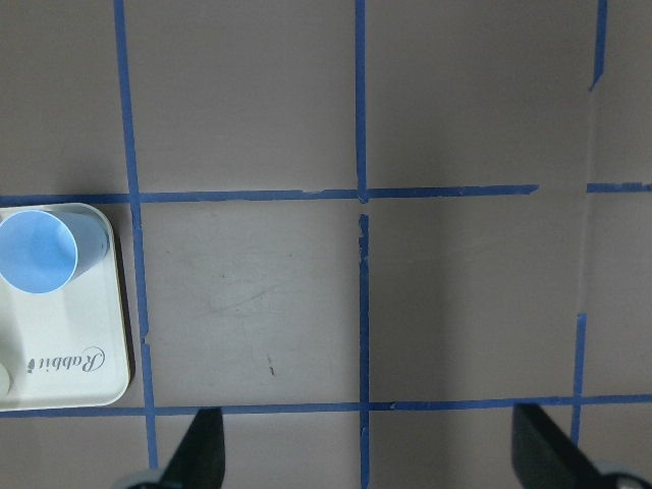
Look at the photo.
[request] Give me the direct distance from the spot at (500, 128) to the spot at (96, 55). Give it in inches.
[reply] 16.6 in.
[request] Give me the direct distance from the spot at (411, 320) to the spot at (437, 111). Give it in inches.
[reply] 8.9 in.
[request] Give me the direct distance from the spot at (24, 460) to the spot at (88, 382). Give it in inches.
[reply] 5.0 in.
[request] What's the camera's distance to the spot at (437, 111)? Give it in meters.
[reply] 0.491 m.
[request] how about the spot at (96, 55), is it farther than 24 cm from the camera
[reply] Yes.
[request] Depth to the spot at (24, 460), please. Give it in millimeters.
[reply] 543 mm.
